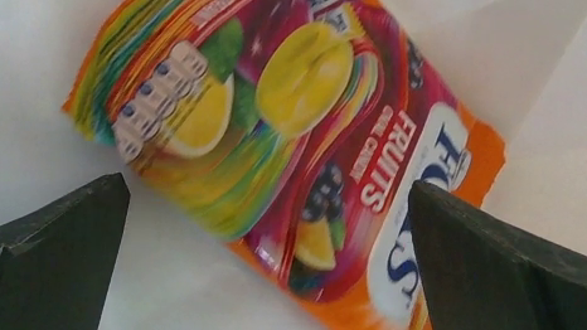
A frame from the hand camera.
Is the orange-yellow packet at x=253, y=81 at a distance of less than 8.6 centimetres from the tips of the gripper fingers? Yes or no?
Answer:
yes
